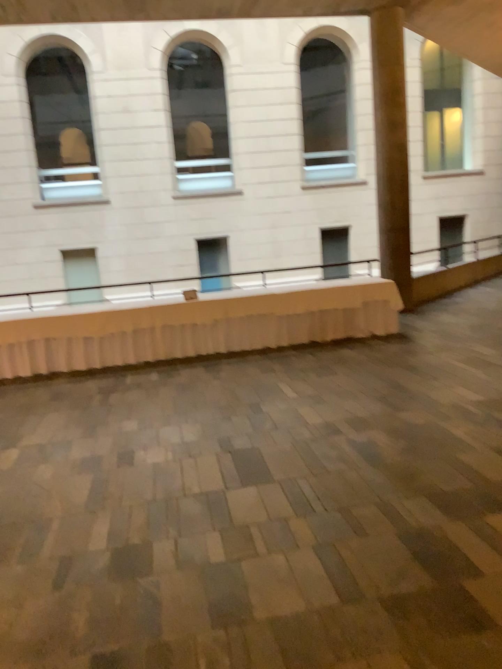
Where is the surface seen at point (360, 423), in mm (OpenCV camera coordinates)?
(882, 766, 4422)

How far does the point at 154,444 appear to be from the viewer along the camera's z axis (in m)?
4.33

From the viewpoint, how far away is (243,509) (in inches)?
125

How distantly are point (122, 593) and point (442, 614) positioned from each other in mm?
1367

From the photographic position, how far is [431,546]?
2666 millimetres

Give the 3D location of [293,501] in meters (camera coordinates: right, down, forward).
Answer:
(0.25, 1.01, 3.22)

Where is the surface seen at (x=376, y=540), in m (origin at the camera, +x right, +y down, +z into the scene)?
(0.63, 1.06, 2.75)

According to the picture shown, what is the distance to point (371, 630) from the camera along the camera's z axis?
214cm

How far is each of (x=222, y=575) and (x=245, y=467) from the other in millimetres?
1212

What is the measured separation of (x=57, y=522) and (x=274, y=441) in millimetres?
1642

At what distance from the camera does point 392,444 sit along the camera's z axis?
12.9ft

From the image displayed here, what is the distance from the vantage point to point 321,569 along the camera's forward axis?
100 inches

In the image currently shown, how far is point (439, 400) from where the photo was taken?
4789 millimetres

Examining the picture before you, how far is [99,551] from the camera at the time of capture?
113 inches

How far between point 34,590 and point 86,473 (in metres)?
1.34

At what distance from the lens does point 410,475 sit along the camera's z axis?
11.3 ft
